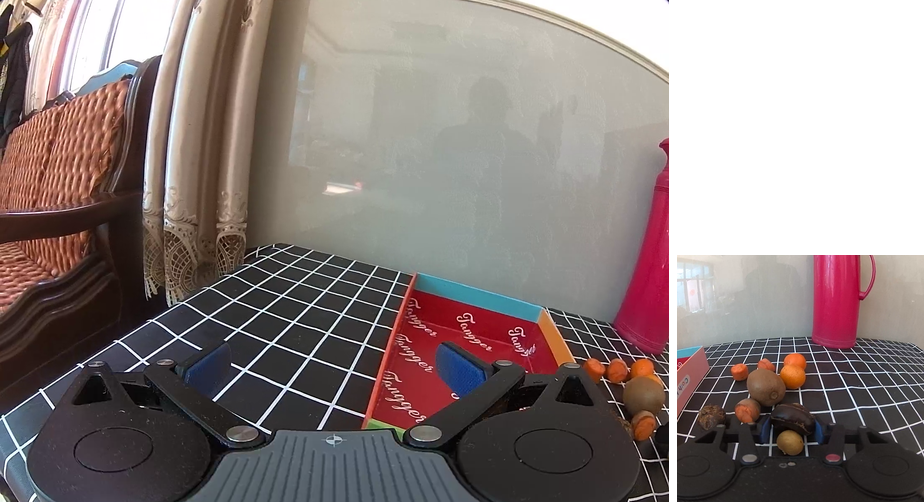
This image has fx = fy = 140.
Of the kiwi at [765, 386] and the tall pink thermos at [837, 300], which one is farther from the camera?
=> the tall pink thermos
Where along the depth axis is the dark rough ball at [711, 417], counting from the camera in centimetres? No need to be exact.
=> 14 centimetres
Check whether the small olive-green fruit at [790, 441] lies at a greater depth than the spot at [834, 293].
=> no
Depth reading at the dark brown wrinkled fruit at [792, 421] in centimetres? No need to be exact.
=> 12 centimetres
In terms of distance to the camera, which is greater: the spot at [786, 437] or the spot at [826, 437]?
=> the spot at [786, 437]
